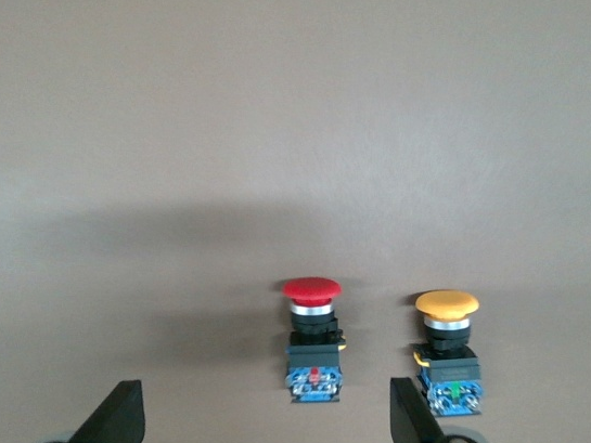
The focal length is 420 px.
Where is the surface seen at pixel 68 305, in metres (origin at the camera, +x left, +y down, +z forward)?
(0.162, 0.060, 0.295)

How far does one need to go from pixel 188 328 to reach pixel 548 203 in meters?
0.265

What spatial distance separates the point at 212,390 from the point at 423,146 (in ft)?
0.743

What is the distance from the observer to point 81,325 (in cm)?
29.6

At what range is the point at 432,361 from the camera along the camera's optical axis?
0.880 feet

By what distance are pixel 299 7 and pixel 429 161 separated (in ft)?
0.444

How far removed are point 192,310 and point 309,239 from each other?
97 millimetres

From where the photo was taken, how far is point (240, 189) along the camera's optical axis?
0.289 m

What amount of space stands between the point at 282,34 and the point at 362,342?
21.9cm

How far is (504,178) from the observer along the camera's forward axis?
11.25 inches

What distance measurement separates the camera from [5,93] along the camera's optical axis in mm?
288

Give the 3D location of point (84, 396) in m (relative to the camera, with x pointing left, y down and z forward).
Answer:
(0.154, 0.128, 0.298)

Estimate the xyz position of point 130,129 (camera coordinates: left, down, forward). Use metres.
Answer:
(0.113, -0.063, 0.288)

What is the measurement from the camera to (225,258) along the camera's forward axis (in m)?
0.292

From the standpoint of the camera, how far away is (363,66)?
11.14 inches

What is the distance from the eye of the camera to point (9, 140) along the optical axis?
28.9 centimetres

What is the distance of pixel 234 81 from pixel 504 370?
27.6 centimetres

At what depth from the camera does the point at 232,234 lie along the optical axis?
29.1 centimetres
